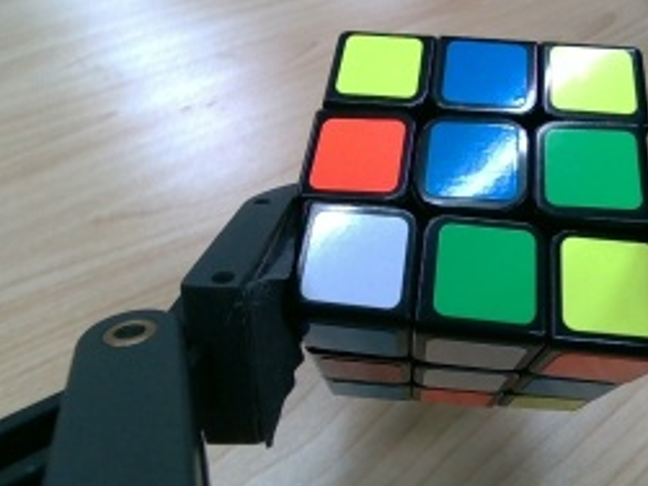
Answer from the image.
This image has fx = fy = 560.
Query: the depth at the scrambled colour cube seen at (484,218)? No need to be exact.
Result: approximately 9 centimeters
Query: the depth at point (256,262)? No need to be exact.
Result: approximately 8 centimeters
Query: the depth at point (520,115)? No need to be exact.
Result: approximately 9 centimeters
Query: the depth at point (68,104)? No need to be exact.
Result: approximately 25 centimeters
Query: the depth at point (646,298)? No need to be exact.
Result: approximately 8 centimeters
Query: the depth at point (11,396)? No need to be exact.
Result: approximately 17 centimeters
